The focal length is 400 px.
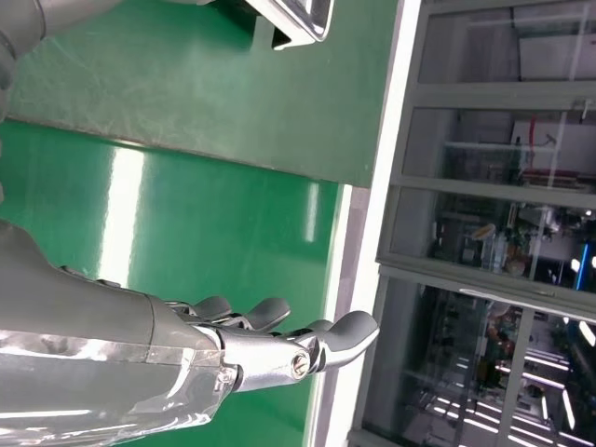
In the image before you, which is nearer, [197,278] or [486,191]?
[197,278]

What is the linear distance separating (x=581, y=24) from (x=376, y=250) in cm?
171.6

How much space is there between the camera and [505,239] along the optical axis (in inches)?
98.14

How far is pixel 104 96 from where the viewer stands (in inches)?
11.63

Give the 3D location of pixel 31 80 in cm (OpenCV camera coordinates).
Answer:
(-17.5, -9.4, 24.9)

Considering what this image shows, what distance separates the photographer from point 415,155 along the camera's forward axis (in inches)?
104.68

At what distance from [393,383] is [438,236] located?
40.09 inches

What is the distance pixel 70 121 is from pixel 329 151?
399mm

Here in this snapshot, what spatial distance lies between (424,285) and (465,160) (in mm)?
832

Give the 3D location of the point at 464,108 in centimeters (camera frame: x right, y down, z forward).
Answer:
(102.2, -71.2, 255.0)

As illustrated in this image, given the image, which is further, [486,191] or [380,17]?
[486,191]

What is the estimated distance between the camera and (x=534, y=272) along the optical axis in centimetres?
241.1

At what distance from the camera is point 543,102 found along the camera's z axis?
236.2 centimetres

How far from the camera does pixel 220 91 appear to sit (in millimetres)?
401

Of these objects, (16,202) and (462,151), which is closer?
(16,202)

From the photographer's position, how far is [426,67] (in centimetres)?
265.9

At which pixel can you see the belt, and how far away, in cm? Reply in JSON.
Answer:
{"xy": [184, 234], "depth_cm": 43.0}

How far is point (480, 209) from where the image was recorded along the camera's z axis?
100.66 inches
